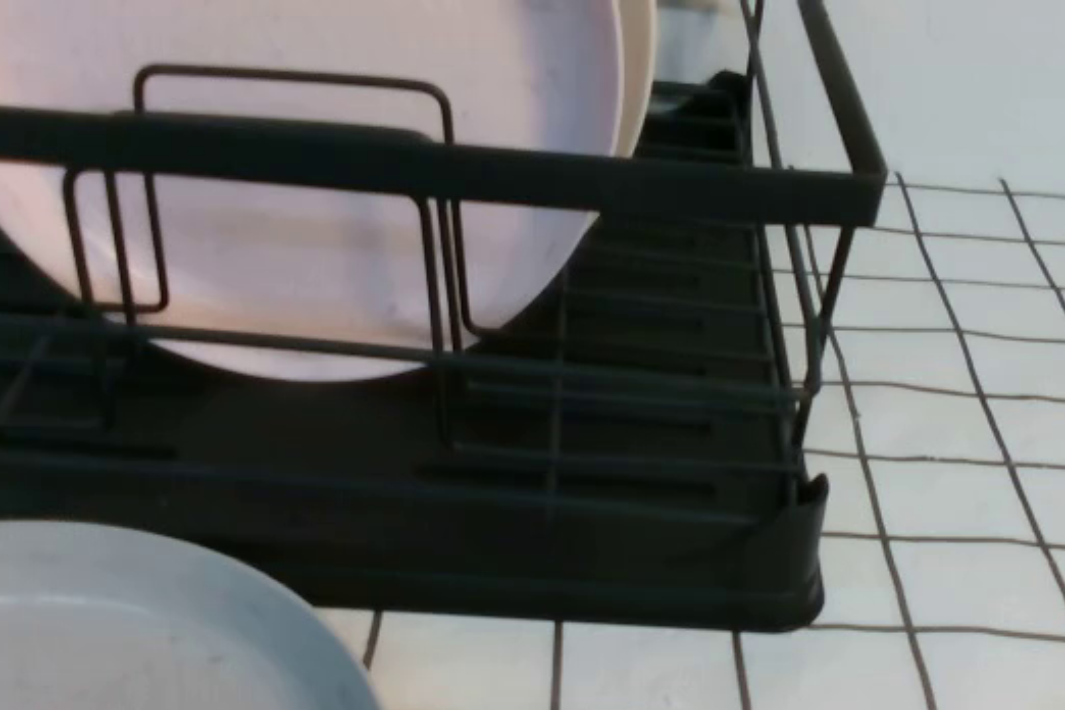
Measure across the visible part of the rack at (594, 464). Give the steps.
True size ≈ 15.7 cm
Edge pixels: (430, 86), (430, 609)
Apparent size = 609 - 86 = 523 px
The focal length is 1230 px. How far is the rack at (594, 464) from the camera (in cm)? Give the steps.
Depth = focal length · true size / apparent size = 1230 · 15.7 / 523 = 36.9 cm
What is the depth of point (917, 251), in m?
0.545
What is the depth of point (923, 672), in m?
0.360
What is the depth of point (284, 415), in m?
0.391
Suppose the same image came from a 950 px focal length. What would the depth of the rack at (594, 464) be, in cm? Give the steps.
Depth = focal length · true size / apparent size = 950 · 15.7 / 523 = 28.5 cm
